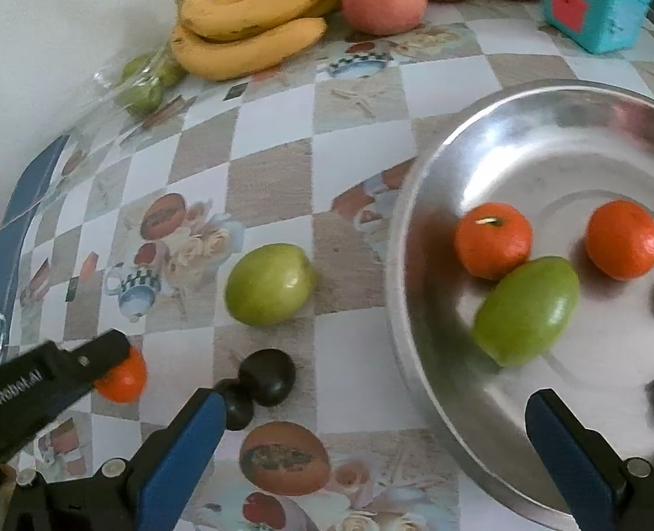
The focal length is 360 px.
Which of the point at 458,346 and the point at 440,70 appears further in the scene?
the point at 440,70

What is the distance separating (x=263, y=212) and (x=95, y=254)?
18.8cm

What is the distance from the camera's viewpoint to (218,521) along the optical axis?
0.16m

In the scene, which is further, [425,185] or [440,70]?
[440,70]

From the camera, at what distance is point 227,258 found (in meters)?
0.22

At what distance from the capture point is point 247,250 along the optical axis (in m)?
0.22

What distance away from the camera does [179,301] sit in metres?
0.22

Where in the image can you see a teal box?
(596, 6)

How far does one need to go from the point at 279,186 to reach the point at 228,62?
0.521 ft

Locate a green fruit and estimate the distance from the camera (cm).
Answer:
[270,284], 16.4 cm

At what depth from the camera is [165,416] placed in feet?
0.64

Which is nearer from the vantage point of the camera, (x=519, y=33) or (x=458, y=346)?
(x=458, y=346)

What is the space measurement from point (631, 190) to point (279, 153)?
22.4cm

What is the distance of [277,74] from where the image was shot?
0.918 feet

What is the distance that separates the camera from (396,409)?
0.15 metres

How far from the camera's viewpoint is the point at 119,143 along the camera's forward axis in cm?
34.5

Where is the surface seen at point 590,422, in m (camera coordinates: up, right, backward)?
(-0.070, 0.116, -0.116)

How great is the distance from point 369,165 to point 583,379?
165mm

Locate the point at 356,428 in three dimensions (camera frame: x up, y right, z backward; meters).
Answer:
(-0.077, 0.013, -0.155)

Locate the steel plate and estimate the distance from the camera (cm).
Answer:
(491, 111), 16.0 cm
